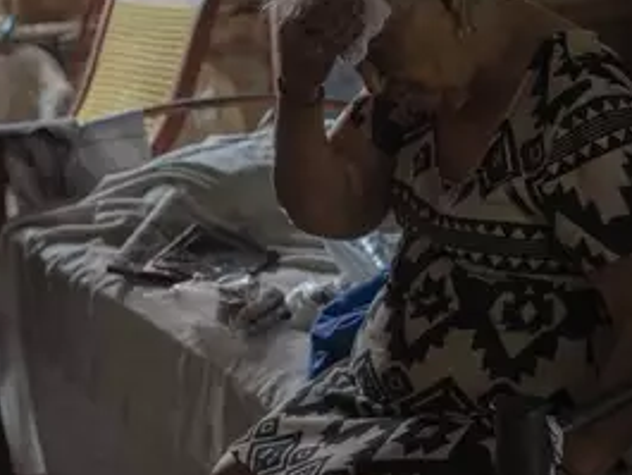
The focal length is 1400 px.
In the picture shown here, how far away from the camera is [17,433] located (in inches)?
115

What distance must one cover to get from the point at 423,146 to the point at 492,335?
25cm

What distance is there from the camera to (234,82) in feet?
14.1

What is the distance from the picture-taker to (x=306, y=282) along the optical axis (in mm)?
2343

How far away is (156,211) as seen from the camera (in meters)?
2.67

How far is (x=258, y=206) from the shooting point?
279cm

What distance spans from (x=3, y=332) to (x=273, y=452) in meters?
1.47

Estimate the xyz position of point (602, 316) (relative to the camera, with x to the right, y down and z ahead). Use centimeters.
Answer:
(30, 8, 148)

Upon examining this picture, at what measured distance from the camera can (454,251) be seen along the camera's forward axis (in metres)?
1.52

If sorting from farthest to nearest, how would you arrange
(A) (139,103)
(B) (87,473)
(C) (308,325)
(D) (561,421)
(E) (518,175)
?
(A) (139,103)
(B) (87,473)
(C) (308,325)
(E) (518,175)
(D) (561,421)

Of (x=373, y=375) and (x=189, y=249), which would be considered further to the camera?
(x=189, y=249)

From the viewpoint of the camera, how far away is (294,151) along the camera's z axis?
1.63 metres

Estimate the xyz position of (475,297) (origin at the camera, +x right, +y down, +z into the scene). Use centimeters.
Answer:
(17, 6, 150)

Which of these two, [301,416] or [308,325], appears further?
[308,325]

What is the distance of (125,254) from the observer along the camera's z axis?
2.57 meters

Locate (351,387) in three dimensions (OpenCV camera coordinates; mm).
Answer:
(42, 176, 1629)

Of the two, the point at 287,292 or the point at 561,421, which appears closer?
the point at 561,421

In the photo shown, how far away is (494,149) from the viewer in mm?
1489

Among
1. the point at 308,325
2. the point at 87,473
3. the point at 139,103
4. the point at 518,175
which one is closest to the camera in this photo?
the point at 518,175

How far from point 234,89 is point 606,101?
2938mm

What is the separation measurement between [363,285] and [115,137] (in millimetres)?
1261

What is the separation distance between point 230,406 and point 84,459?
67 centimetres

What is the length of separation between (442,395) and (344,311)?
0.40 m
